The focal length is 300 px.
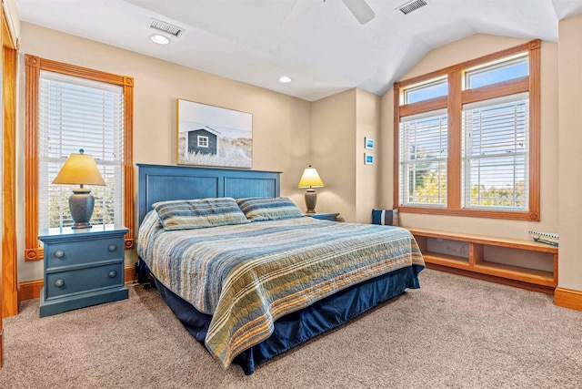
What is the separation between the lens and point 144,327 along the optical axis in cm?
219

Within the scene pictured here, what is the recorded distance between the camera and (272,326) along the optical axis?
1.66 metres

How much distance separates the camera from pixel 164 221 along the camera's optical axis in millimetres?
2750

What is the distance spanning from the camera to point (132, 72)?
3.25 m

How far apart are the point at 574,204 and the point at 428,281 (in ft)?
4.84

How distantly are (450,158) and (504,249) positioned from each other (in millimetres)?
1251

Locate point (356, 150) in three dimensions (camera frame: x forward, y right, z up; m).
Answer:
(4.33, 0.94, 0.63)

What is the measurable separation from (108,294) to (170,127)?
1900mm

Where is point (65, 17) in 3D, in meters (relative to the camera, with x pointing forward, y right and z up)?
(2.62, -1.99, 1.55)

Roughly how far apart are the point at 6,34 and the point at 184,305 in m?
2.45

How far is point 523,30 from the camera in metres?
3.14

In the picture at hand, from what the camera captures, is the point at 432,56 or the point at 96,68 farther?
the point at 432,56

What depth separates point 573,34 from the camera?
2.57 meters

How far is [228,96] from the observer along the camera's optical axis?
4.02m

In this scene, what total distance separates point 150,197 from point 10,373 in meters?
1.86

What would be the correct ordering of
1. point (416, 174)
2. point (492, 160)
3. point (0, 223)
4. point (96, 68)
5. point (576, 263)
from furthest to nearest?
1. point (416, 174)
2. point (492, 160)
3. point (96, 68)
4. point (576, 263)
5. point (0, 223)

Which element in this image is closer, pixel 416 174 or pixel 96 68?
pixel 96 68

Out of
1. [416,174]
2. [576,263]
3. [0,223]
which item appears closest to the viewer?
[0,223]

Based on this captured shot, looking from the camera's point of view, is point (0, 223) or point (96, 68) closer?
point (0, 223)

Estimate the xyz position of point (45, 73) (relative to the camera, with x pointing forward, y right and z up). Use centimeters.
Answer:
(279, -230, 113)

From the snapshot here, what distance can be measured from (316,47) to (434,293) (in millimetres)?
2934

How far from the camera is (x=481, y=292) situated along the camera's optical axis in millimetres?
2969

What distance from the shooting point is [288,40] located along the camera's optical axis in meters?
3.25
